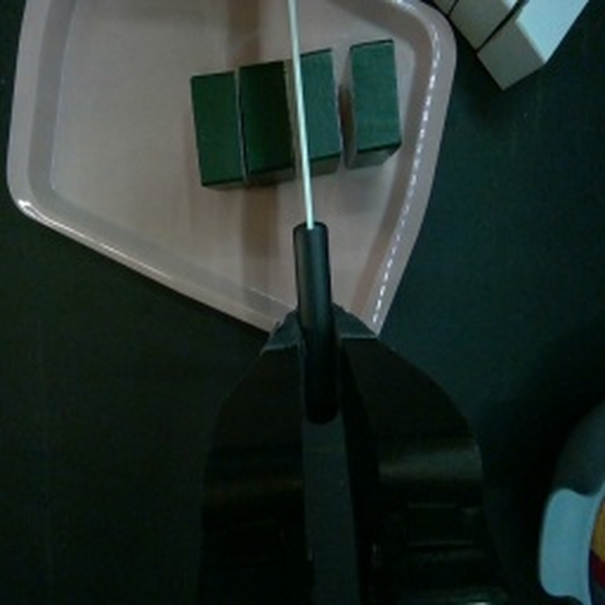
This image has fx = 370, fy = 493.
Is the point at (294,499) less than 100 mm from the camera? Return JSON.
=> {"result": true}
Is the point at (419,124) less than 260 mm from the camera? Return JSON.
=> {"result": true}
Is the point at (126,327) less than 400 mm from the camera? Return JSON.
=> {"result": true}
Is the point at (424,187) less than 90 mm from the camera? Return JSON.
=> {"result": false}
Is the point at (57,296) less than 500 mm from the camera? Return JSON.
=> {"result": true}
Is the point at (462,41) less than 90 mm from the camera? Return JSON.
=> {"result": false}
